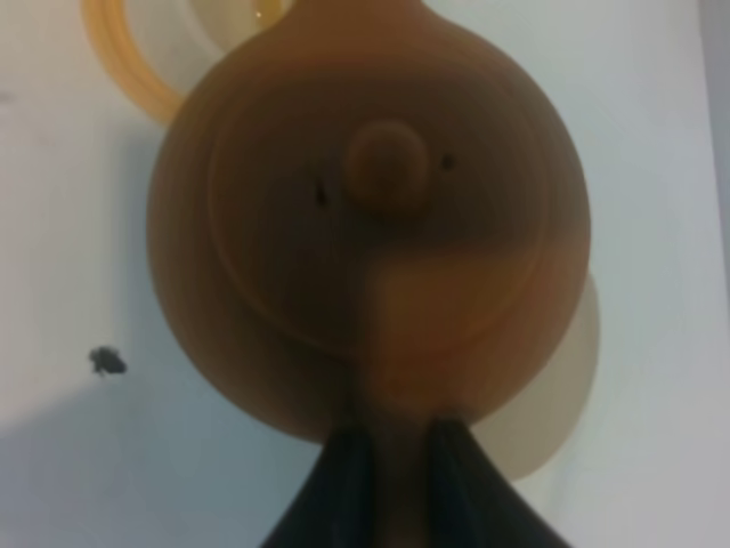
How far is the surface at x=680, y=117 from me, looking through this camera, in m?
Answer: ~0.343 meters
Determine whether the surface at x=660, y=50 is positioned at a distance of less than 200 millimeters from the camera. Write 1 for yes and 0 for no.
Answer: 0
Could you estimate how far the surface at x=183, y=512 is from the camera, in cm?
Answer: ~19.5 centimeters
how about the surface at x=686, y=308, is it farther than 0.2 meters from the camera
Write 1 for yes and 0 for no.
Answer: 1
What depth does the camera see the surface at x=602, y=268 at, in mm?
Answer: ~309 millimeters
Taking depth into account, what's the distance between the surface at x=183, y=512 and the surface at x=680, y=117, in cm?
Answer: ~29.3 centimeters
